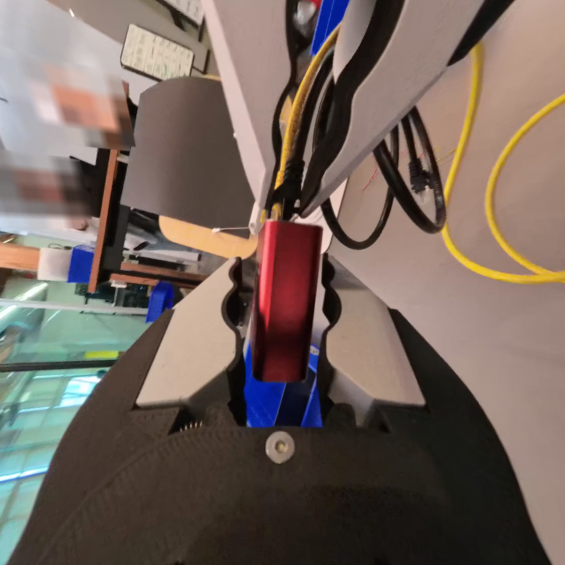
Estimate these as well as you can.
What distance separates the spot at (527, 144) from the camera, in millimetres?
Its depth is about 281 mm.
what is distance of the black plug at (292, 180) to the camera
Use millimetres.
About 101 mm from the camera.
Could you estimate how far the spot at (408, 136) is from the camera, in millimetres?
175 mm.
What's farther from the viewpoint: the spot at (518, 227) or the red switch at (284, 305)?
The farther one is the spot at (518, 227).
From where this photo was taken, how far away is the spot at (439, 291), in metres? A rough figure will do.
Estimated at 0.34 m.
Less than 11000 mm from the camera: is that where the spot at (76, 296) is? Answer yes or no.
Yes.
